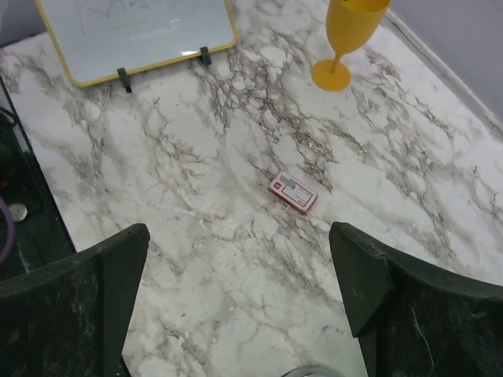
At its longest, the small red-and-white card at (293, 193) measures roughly 0.073 metres.
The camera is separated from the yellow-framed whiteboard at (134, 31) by 0.517 metres.
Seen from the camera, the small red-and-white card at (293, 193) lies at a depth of 0.476 metres.
